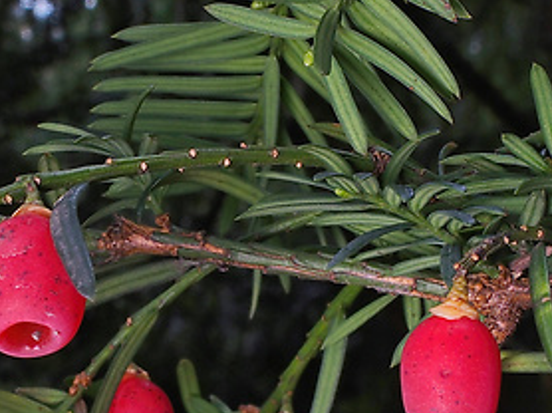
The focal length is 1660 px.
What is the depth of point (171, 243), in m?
0.150
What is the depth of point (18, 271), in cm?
13.5
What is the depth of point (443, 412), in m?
0.141
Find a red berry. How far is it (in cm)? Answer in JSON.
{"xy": [24, 288], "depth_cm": 13.5}
